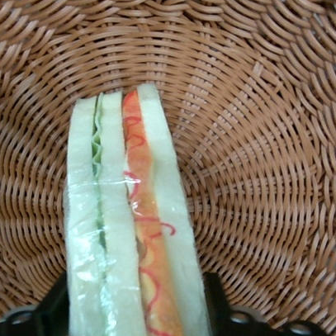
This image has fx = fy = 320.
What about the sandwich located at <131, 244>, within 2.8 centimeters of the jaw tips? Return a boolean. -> false
